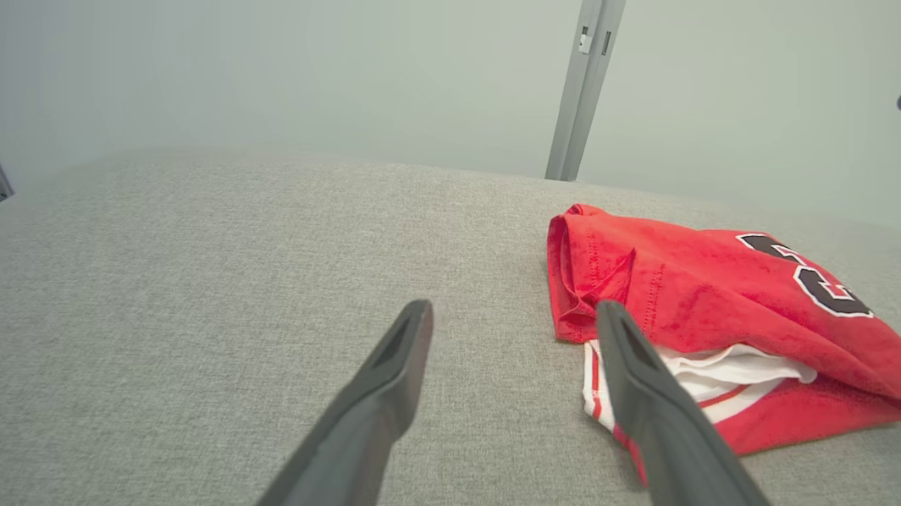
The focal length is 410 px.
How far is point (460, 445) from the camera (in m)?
0.191
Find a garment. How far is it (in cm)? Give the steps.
Pixel: (726, 297)
Edges: (556, 216), (878, 423)
Span in pixels = √((878 - 556)² + (423 - 216)²) = 383 px
True span ≈ 22.4 cm
Depth = focal length × true span / span in pixels = 410 × 22.4 / 383 = 24.0 cm
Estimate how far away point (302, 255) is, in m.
0.278
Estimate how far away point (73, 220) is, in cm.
28.3
